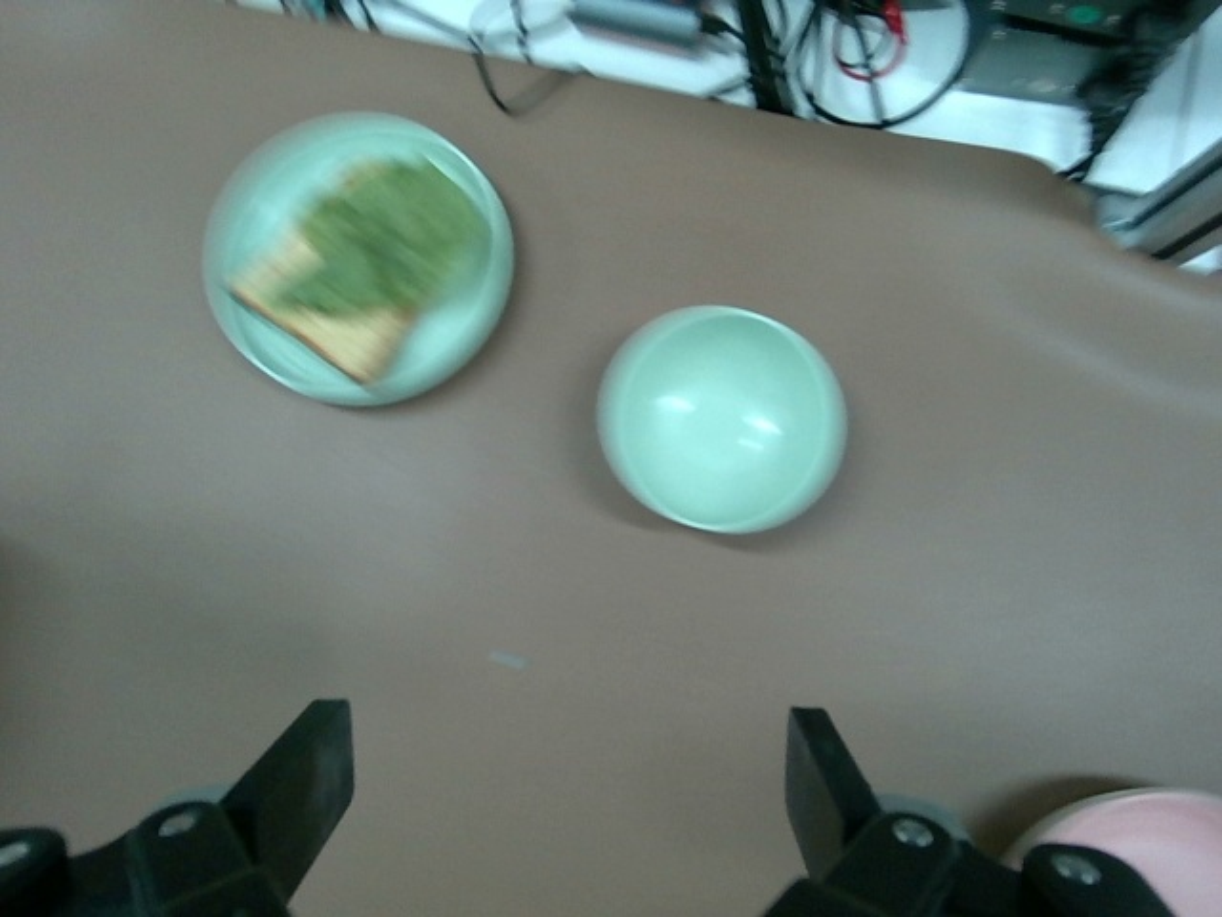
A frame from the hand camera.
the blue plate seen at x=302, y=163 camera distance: 51.5 cm
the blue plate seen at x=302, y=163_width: 19.7 cm
